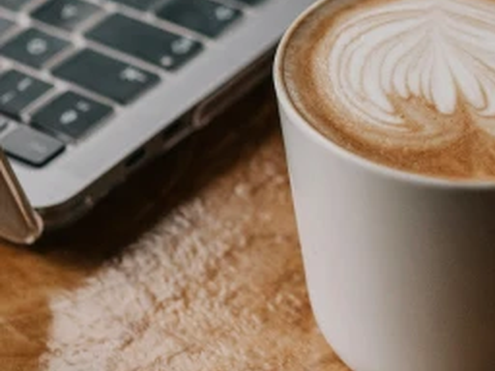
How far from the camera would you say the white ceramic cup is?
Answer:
About 41.1 centimeters.
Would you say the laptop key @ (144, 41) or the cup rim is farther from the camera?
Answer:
The laptop key.
